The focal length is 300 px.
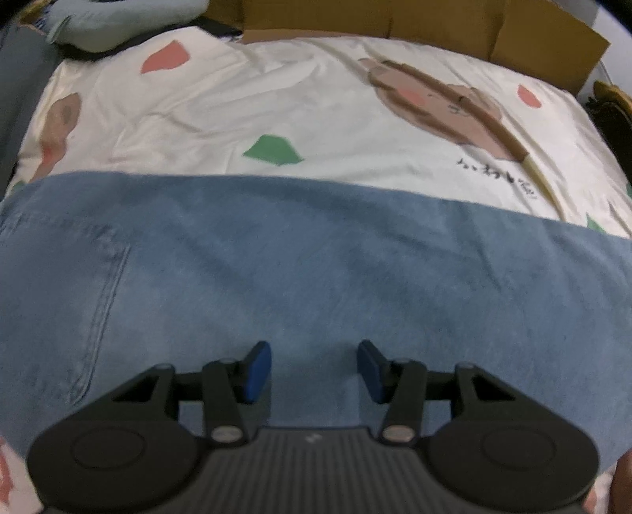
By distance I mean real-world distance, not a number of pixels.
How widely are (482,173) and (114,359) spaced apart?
1.019 feet

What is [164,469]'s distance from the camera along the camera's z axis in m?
0.05

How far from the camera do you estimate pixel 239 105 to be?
0.25m

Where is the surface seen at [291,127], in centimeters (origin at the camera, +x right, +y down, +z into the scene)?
(-1.7, -13.2, 23.4)

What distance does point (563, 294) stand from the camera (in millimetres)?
161

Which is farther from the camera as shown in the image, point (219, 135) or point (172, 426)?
point (219, 135)

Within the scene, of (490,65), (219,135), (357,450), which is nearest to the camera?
(357,450)

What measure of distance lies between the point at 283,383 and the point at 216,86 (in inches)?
11.99

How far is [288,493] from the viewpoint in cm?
4.4

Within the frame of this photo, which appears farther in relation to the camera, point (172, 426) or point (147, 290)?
point (147, 290)

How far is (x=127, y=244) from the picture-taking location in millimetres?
175

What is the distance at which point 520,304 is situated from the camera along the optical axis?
0.524ft

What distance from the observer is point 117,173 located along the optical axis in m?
0.19

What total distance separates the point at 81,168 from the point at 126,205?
11.4 centimetres

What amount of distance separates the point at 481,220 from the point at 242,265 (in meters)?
0.17

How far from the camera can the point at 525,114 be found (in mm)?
264

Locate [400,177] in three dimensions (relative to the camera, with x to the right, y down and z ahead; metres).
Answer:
(0.068, -0.076, 0.208)

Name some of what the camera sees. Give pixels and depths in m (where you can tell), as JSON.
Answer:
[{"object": "cream printed bedsheet", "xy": [316, 99], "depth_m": 0.253}, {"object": "grey neck pillow", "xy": [118, 19]}]
